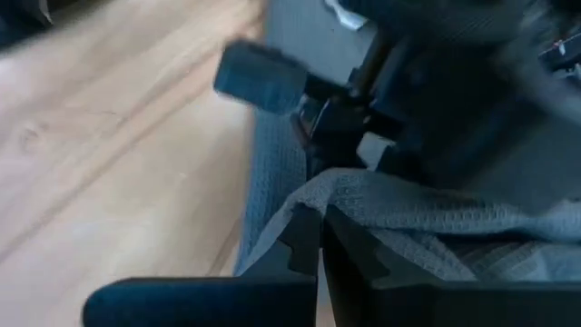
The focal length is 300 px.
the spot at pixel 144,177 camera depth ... 15.4cm
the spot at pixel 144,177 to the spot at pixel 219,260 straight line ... 5.9cm
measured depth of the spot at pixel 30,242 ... 12.0cm
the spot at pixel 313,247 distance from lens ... 7.2cm
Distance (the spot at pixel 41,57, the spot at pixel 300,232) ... 15.8cm
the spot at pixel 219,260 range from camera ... 16.2cm
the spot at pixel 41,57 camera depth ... 14.4cm
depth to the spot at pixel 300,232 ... 8.1cm
